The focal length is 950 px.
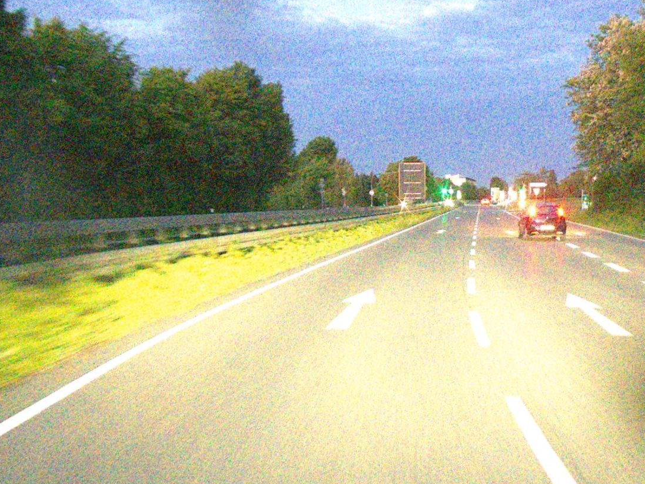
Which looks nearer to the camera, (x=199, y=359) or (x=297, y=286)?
(x=199, y=359)

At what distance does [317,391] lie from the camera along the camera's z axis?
25.3ft

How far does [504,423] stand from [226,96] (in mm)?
69112

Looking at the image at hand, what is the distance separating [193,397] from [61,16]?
1756 inches

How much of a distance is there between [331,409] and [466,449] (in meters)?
1.29

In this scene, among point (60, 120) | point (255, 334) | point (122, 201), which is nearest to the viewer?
point (255, 334)

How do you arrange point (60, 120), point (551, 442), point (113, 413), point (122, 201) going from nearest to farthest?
1. point (551, 442)
2. point (113, 413)
3. point (60, 120)
4. point (122, 201)

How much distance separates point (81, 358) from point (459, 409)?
13.0ft

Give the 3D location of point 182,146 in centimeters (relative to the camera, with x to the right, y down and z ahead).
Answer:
(-860, -564, 5994)

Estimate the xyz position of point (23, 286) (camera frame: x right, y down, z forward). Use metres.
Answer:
(-3.02, 0.43, 10.14)

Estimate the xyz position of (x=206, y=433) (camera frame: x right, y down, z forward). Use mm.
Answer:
(-752, 1189, 6409)

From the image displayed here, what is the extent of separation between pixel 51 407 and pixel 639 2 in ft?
173

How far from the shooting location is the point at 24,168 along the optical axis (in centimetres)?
4287

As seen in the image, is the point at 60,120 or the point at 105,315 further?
the point at 60,120

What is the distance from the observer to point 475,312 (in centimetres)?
1330

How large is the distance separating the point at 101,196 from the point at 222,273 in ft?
121

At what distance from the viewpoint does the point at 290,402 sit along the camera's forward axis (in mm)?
7343

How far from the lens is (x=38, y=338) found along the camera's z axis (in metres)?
8.97

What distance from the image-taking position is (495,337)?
10.9 meters

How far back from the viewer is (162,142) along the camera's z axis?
58661 millimetres

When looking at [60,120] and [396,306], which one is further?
[60,120]

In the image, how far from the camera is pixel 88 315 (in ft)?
32.9

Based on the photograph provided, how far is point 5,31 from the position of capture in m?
36.8
